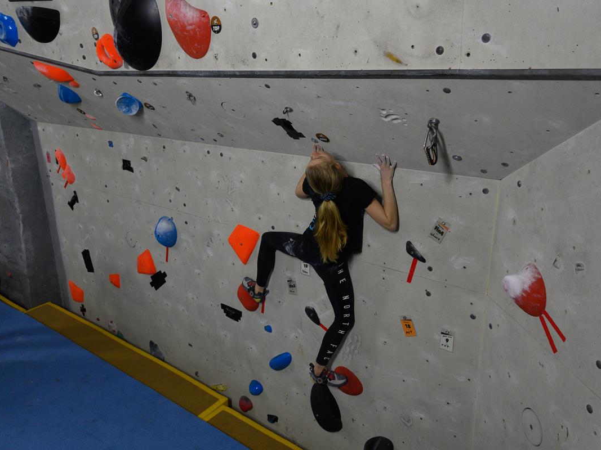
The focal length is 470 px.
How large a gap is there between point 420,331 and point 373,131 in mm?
924

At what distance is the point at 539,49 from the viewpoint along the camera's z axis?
43.4 inches

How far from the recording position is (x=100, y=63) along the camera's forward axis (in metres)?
2.26

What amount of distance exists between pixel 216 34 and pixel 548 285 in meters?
1.42

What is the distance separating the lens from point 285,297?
8.53 feet

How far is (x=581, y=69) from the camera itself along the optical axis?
42.1 inches

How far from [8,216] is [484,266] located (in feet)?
13.2

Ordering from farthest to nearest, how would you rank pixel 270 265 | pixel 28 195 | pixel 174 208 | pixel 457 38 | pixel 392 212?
pixel 28 195, pixel 174 208, pixel 270 265, pixel 392 212, pixel 457 38

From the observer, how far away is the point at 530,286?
1.56 m

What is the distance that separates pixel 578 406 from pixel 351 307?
1075 millimetres

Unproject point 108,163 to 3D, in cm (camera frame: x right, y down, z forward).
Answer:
(-138, -44, 338)

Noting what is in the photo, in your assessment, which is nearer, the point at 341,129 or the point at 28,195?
the point at 341,129

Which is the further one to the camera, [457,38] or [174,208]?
[174,208]

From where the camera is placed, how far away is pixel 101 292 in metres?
3.97

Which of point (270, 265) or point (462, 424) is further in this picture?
point (270, 265)

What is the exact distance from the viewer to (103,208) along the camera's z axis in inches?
141

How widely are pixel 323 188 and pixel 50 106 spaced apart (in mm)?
2348

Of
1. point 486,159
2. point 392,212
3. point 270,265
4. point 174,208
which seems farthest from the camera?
point 174,208

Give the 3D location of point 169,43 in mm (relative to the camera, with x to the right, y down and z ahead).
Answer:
(-525, -732, 1894)

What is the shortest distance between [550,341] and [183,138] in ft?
7.00

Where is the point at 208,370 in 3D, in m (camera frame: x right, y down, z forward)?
(-0.64, 1.01, 3.28)

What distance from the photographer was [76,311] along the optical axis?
173 inches

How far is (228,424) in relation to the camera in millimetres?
2964
